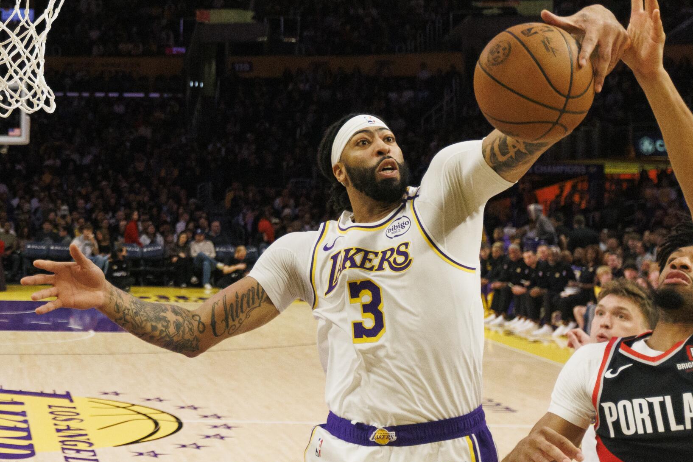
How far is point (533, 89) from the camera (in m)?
2.496
